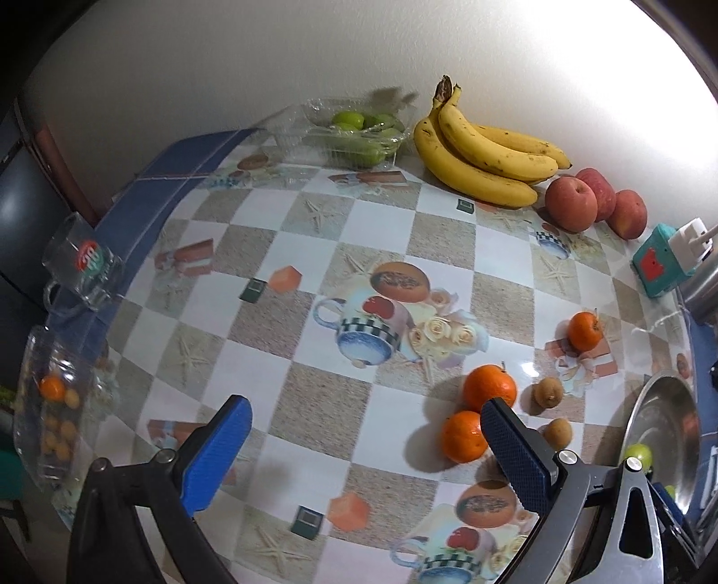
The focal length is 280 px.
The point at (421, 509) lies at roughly 15.8 centimeters from the camera.
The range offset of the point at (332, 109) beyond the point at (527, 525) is 19.5 centimeters.
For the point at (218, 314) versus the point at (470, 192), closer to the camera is the point at (218, 314).
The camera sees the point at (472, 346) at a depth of 21.0 centimeters.
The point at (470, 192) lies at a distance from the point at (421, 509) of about 31.4 centimeters.
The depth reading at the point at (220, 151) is 36.8 centimeters.
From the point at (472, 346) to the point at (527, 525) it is 16.3 centimeters.
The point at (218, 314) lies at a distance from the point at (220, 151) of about 33.7 centimeters.
